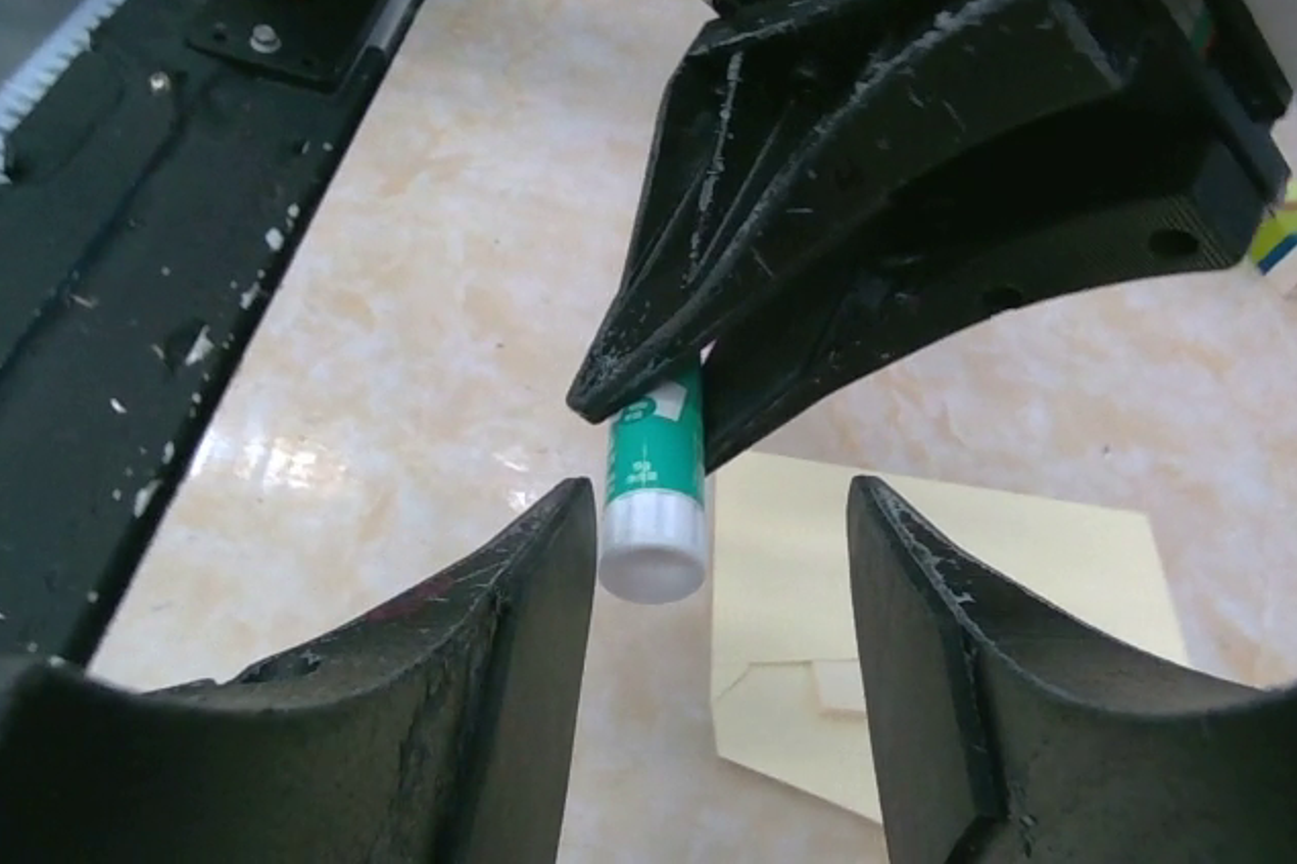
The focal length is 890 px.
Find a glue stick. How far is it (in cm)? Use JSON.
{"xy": [652, 566], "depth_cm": 15.6}
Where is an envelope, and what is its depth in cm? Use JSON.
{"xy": [1073, 548], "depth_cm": 40.9}
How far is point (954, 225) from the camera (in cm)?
16.2
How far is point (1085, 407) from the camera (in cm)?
47.0
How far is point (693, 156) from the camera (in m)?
0.185
